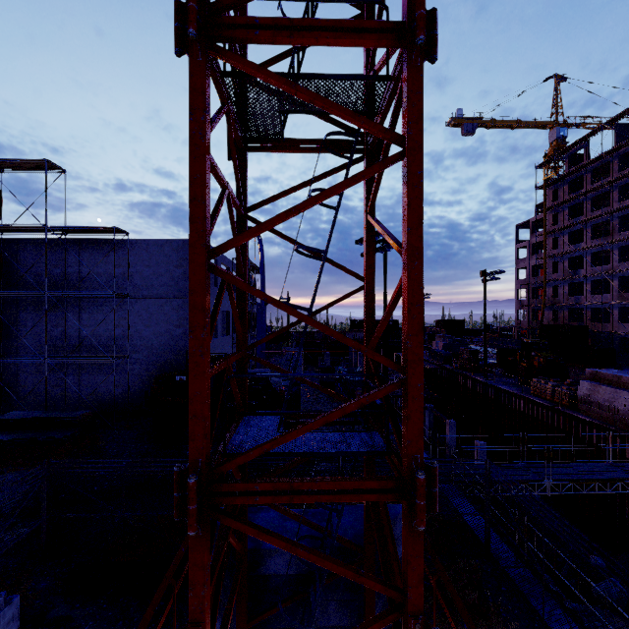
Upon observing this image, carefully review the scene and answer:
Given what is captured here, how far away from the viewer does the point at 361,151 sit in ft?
18.9

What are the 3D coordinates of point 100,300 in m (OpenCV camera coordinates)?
(-14.26, -0.95, 20.98)

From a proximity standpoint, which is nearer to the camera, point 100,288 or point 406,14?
point 406,14

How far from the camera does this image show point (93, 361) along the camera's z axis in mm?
20969

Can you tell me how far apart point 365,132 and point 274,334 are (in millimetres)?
4046

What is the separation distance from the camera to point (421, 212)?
3.39 meters

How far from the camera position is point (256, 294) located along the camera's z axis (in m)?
3.38

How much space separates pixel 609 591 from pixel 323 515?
714 inches

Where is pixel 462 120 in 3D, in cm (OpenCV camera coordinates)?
(3092, -4058, 6575)

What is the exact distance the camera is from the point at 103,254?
2100 centimetres

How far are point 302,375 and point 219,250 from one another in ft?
6.25

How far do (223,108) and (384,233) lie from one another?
2.78 metres

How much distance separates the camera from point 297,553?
3.39m

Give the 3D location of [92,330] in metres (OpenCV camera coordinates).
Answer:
(-14.40, 1.05, 20.44)

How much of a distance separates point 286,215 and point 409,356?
6.60 ft

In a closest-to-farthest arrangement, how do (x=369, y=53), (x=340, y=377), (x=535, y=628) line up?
(x=369, y=53) → (x=535, y=628) → (x=340, y=377)

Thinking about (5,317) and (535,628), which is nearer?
(535,628)

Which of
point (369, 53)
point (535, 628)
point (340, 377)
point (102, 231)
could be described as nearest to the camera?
point (369, 53)

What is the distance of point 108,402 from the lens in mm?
21000

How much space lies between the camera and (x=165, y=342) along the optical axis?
21125 mm

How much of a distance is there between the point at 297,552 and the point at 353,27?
5.72 m

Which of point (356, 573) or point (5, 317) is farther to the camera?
point (5, 317)

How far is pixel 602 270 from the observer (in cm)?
4400
